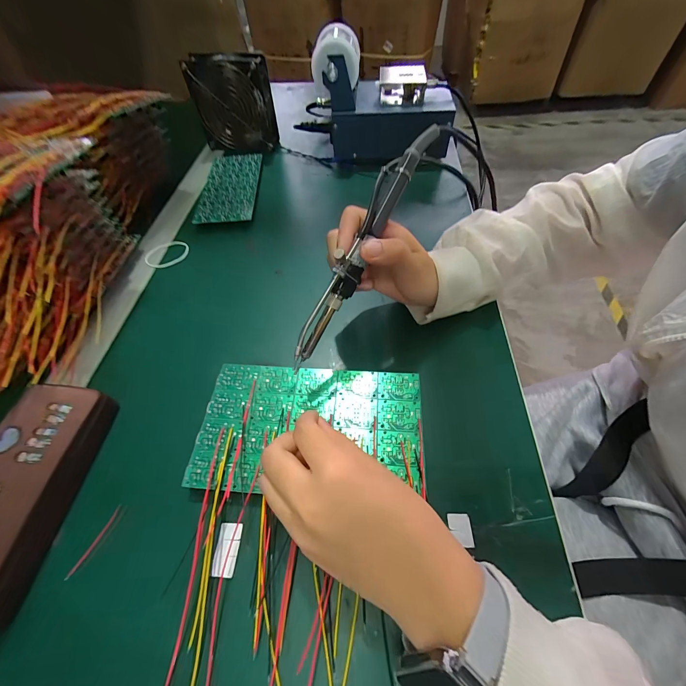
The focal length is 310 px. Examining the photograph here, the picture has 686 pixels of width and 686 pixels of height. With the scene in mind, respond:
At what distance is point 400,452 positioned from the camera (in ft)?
0.751

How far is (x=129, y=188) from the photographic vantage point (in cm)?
41.6

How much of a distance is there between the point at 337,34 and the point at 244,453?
1.667ft

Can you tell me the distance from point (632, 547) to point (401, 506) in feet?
0.848

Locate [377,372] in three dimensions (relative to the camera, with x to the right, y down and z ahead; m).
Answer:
(0.030, 0.026, 0.266)

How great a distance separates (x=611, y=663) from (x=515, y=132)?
2.201m

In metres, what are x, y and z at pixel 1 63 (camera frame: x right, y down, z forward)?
(-0.926, -0.758, 0.828)

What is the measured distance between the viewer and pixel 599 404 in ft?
1.089

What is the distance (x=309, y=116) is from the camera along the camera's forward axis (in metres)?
0.537

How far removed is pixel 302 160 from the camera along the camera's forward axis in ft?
1.665

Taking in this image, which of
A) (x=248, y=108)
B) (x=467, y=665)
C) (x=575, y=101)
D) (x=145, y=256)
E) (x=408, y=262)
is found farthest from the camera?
(x=575, y=101)

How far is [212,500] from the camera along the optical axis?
214mm

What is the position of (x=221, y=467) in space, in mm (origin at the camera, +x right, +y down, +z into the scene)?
(-91, 93, 228)

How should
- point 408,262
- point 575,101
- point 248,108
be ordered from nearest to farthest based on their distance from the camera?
point 408,262, point 248,108, point 575,101

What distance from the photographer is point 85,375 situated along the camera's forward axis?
0.954 ft

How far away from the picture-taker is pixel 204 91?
0.460m

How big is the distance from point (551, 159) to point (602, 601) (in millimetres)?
1997

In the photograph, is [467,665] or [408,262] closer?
[467,665]

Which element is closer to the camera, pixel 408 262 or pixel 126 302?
pixel 408 262

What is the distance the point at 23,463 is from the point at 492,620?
0.997ft

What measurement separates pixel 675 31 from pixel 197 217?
2.804 metres

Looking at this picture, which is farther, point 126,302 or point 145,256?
point 145,256

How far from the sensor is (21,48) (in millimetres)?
788
